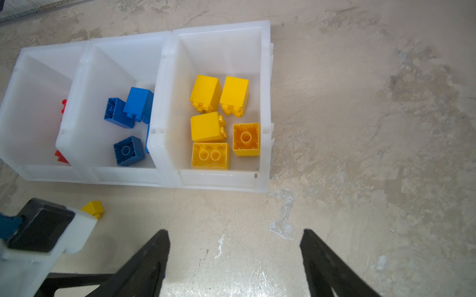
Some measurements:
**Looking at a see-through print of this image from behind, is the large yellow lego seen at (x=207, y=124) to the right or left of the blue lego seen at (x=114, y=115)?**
left

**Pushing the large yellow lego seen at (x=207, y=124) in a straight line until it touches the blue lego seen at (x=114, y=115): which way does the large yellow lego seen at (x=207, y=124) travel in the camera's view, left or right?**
left

